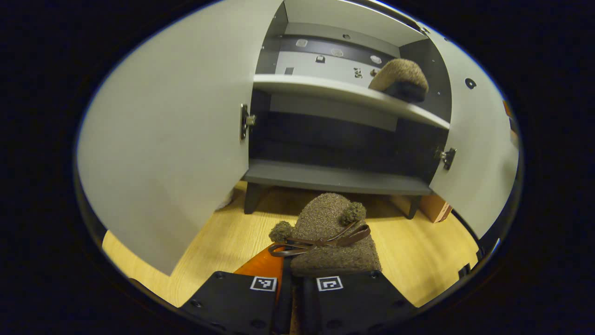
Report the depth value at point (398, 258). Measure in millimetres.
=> It's about 198 millimetres away.
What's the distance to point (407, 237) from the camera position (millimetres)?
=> 248 millimetres, roughly.
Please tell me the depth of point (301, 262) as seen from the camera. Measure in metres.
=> About 0.078 metres from the camera.
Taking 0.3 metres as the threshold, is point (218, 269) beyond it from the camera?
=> No
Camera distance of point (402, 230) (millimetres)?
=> 271 millimetres or so.
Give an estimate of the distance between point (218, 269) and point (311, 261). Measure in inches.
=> Looks like 7.8 inches.
